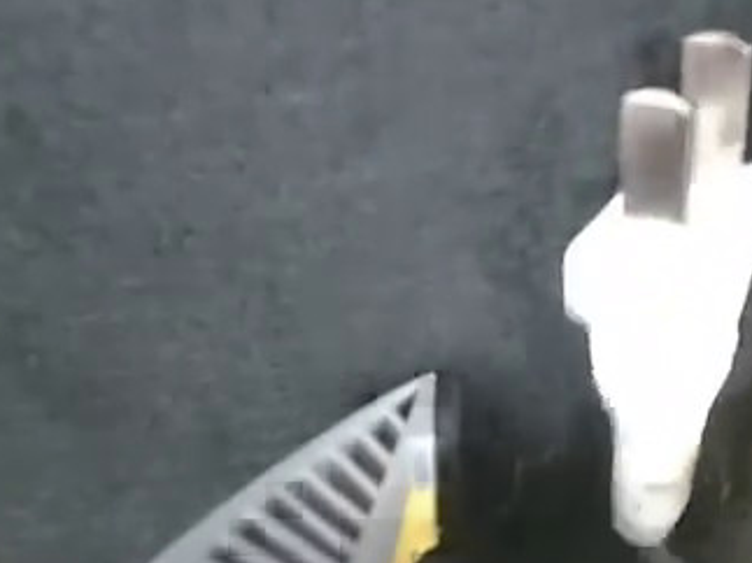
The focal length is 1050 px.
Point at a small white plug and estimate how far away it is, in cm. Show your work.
Pixel: (657, 271)
Edges: (567, 249), (740, 310)
Span in pixels = √((740 − 567)² + (310 − 249)²) = 183 px
Physical span ≈ 2.0 cm
Depth = focal length × physical span ÷ span in pixels = 1050 × 2.0 ÷ 183 = 11.5 cm
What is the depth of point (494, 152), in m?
0.110
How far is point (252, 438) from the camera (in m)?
0.127
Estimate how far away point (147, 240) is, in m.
0.115
